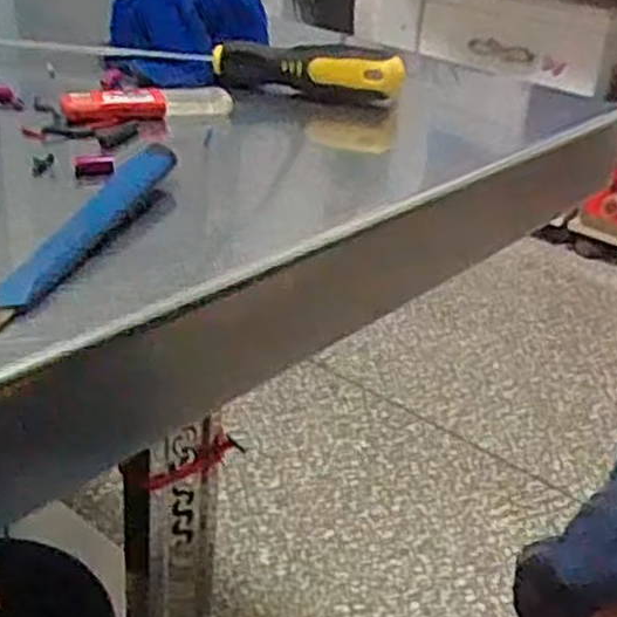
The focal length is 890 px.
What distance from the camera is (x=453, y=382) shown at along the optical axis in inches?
58.65

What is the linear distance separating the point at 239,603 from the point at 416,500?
0.308 metres

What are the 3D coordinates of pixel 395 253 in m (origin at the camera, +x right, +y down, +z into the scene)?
(0.037, -0.023, 0.380)

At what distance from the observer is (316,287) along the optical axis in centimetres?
34.4

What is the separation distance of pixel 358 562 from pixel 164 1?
2.572 ft

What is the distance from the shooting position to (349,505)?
1209 mm

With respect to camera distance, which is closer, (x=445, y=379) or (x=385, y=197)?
(x=385, y=197)

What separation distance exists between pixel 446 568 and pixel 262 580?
9.15 inches

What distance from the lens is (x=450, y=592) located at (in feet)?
3.569

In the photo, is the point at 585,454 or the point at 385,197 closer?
the point at 385,197

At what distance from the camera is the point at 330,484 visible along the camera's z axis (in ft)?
4.070

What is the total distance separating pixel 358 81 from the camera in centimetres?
49.0

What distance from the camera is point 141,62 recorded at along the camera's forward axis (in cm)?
52.4

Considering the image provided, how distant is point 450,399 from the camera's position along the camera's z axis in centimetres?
144.7

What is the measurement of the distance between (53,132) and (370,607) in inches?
31.39

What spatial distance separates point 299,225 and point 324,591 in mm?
651

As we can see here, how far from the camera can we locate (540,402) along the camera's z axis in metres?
1.482

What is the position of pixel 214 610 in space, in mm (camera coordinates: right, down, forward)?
(-108, 349, 1025)

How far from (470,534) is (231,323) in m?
0.946

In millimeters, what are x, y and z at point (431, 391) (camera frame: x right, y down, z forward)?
(200, 135, 1459)

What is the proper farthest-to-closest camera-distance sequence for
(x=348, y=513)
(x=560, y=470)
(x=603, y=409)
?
(x=603, y=409) → (x=560, y=470) → (x=348, y=513)

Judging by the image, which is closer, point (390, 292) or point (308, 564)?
point (390, 292)

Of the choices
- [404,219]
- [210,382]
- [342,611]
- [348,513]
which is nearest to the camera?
[210,382]
